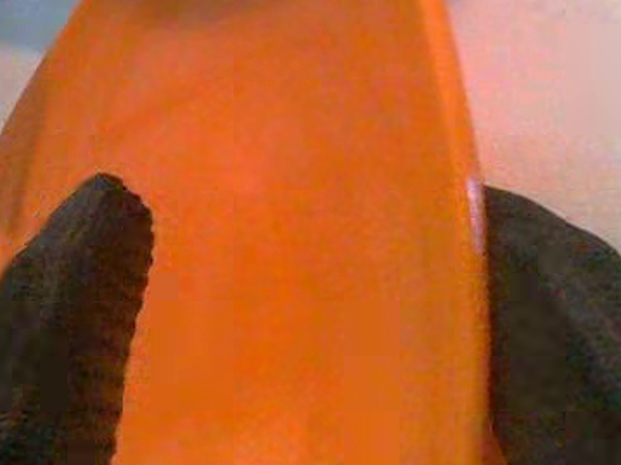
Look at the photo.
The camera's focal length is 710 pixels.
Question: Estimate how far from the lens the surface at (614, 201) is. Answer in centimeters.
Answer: 9.3 centimeters

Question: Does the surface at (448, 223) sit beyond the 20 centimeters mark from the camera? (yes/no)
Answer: no

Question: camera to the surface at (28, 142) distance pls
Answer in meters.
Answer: 0.255 meters

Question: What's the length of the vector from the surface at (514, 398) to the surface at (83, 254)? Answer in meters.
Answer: 0.051 meters

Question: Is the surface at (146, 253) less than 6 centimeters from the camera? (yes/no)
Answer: no

